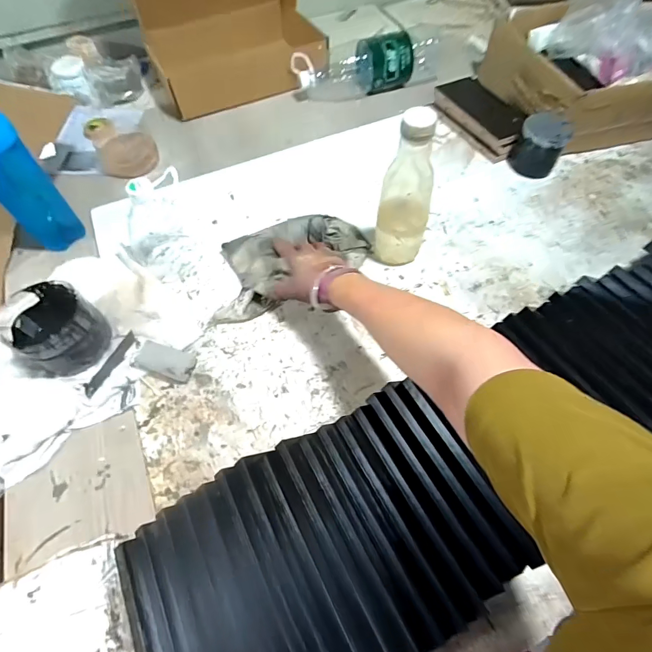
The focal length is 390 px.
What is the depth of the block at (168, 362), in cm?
52.0
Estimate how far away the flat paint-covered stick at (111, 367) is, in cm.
53.0
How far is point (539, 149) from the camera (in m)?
0.67
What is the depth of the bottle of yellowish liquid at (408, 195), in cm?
53.2
